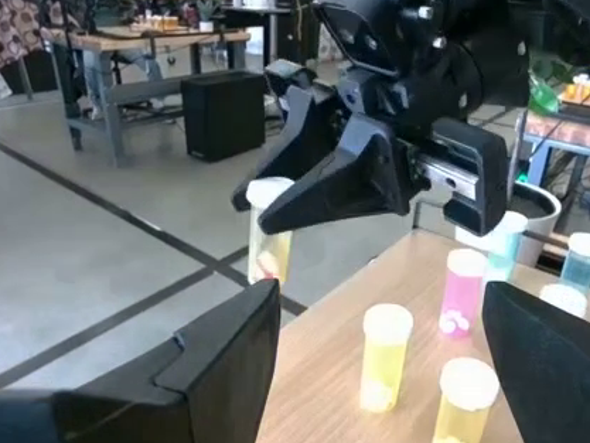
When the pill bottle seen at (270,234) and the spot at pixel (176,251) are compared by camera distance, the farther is the spot at pixel (176,251).
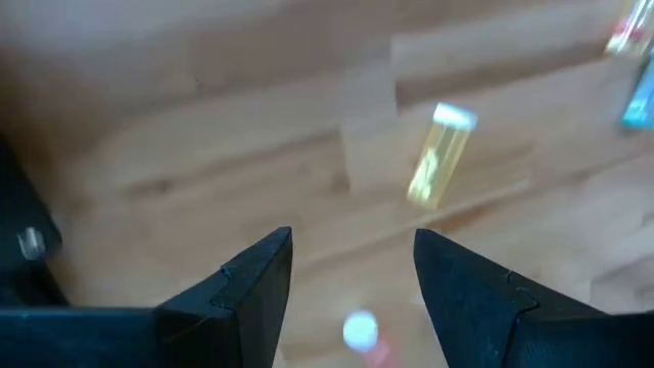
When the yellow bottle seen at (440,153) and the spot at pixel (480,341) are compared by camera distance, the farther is the yellow bottle seen at (440,153).
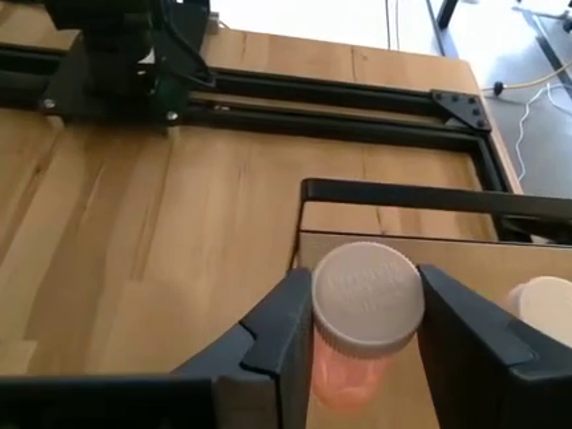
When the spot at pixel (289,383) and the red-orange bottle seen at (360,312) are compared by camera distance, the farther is the red-orange bottle seen at (360,312).
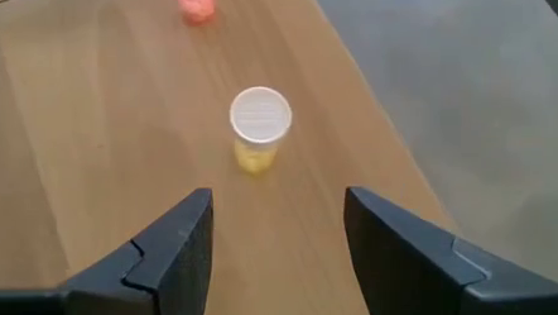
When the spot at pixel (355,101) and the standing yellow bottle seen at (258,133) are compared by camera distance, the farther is the spot at pixel (355,101).
